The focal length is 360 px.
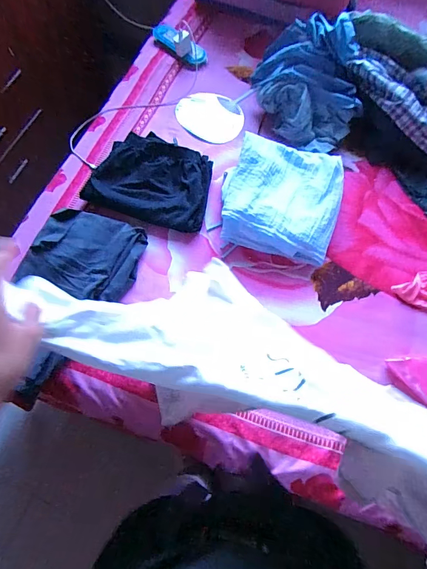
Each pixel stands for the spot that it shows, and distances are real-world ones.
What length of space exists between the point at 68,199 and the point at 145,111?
42.5 centimetres

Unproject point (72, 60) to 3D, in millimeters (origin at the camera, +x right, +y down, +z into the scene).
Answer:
(-663, -1050, 1675)

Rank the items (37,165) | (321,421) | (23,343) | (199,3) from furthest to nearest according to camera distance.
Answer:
(37,165)
(199,3)
(23,343)
(321,421)

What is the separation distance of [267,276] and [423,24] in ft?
4.447

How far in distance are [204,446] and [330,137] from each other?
35.99 inches

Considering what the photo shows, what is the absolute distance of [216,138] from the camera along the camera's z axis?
1134 millimetres

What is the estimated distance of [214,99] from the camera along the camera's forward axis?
47.30 inches

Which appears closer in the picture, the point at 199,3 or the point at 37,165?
the point at 199,3

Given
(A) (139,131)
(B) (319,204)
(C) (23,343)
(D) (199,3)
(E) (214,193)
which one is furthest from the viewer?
(D) (199,3)

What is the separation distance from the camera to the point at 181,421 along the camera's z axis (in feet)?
2.412

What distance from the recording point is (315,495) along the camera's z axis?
690 mm

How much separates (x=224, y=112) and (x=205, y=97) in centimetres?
9.6

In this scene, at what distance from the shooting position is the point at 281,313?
0.838 m

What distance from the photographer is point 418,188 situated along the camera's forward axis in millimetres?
1016

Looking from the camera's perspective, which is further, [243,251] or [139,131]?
[139,131]

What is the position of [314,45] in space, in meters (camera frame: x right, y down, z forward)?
(0.289, -0.684, 1.021)

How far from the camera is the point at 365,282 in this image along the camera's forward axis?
876 millimetres

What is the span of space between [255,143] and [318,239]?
31.0cm

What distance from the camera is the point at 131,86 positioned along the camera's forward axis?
125.3cm

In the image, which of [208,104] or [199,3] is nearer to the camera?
[208,104]

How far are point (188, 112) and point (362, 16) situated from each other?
586mm

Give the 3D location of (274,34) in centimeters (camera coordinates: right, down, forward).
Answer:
(21.8, -89.6, 127.7)

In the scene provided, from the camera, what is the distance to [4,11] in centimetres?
138.2
